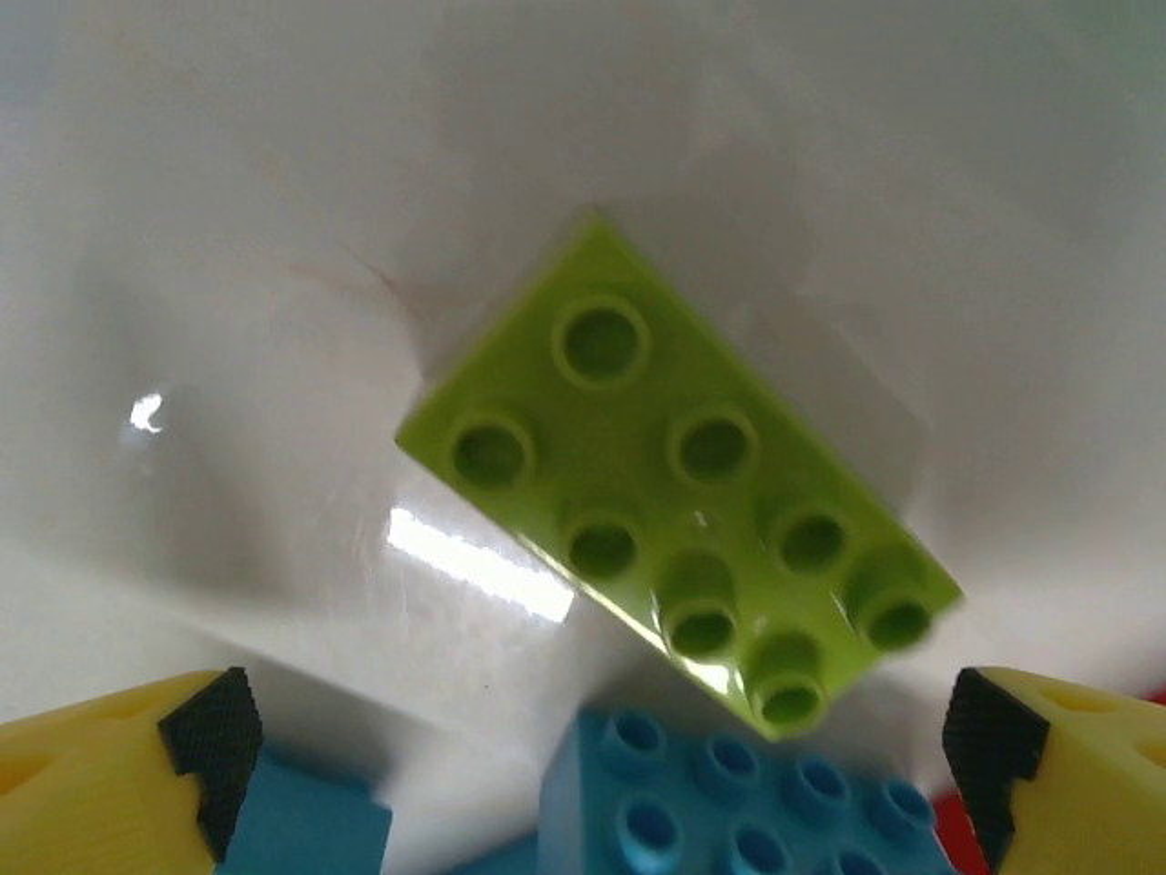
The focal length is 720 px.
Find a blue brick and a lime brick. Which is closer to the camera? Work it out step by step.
Blue brick: pixel (642, 801), depth ≈ 9.8 cm
Lime brick: pixel (602, 427), depth ≈ 7.4 cm
Compare the depths: 7.4 < 9.8
Closer to the camera: lime brick
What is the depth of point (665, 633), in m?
0.08
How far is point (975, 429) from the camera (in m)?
0.10
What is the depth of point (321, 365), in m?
0.09
